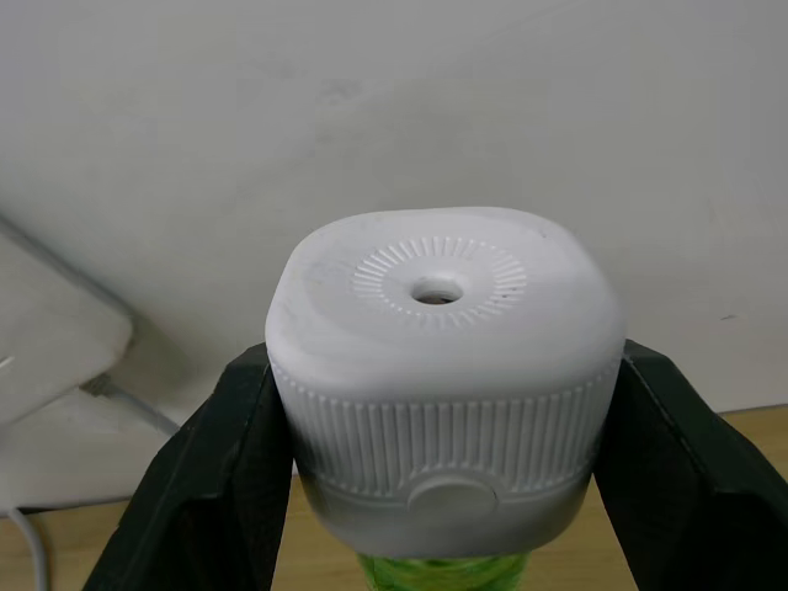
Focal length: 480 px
1. Give me the width of the white heater seen at x=443, y=368, please. Measure in cm. Tell me briefly.
4.9 cm or so.
2. Guess how far the white heater seen at x=443, y=368 is from the lens. Measure in cm. Tell me briefly.
Looks like 6.2 cm.
